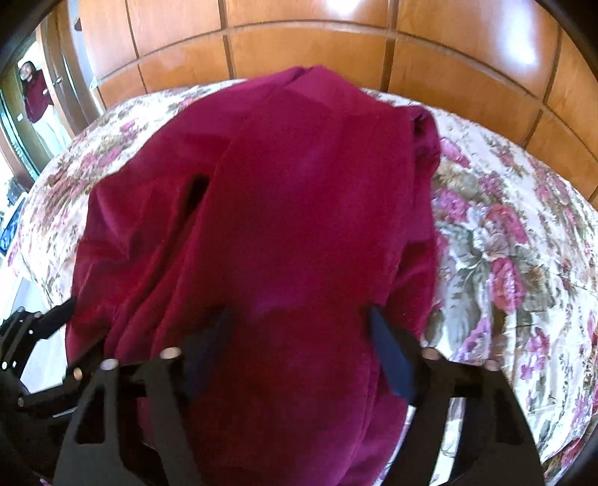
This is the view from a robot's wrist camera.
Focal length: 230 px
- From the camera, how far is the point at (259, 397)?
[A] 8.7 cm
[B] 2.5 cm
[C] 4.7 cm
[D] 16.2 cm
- A
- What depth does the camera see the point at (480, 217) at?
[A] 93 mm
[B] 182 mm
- B
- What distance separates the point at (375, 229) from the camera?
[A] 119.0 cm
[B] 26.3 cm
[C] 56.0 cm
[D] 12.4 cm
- D
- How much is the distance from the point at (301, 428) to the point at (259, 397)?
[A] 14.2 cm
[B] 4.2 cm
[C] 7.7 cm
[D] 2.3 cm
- D
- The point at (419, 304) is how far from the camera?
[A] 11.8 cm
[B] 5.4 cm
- A
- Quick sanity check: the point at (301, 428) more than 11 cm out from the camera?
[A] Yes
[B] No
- B
